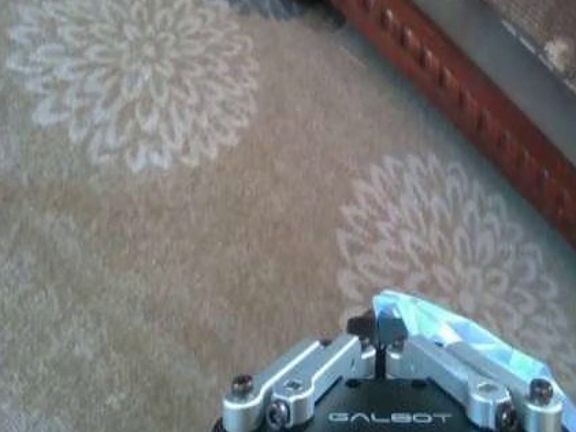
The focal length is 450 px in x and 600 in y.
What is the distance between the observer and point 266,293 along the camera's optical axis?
570mm

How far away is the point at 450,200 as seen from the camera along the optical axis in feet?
2.48

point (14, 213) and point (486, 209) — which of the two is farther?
point (486, 209)

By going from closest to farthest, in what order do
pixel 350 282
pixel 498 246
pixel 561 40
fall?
pixel 561 40, pixel 350 282, pixel 498 246

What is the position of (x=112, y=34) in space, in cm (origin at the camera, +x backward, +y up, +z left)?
(-66.6, 19.5, 24.6)

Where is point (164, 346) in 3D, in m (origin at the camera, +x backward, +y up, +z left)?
(-0.507, -0.104, 0.128)

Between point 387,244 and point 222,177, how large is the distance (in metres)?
0.25

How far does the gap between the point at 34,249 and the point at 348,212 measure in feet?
1.27

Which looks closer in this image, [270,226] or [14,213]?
[14,213]

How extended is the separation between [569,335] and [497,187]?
234 mm

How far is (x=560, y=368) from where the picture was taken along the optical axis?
670 millimetres

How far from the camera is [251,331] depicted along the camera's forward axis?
54.4 centimetres

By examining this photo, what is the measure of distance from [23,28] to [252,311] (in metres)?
0.41

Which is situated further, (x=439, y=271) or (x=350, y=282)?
(x=439, y=271)

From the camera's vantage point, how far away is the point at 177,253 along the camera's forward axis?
55.6cm

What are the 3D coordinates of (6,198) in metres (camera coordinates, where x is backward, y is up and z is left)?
(-0.519, 0.015, 0.295)

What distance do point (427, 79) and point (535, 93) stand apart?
0.17 m

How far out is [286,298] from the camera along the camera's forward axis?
57.7 centimetres

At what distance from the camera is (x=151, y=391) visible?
0.48m

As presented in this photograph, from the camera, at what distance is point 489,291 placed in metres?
0.69

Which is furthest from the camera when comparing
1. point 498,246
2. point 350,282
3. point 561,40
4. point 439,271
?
point 498,246

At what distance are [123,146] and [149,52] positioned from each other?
0.452 ft

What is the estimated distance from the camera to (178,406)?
485mm
